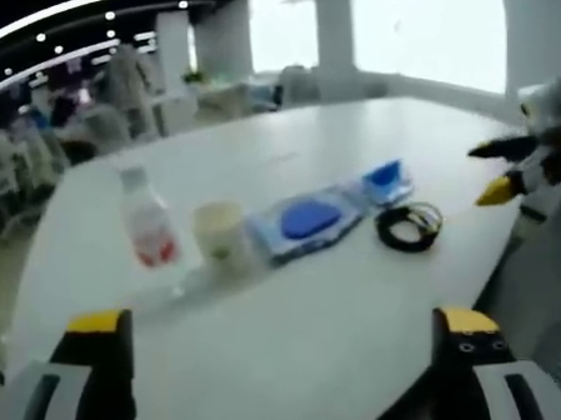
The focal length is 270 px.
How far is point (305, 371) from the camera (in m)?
0.221
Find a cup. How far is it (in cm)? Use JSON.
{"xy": [221, 239], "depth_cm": 31.5}
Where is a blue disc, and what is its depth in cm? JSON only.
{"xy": [307, 218], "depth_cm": 43.9}
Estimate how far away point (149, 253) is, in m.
0.268
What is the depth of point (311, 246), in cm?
38.1
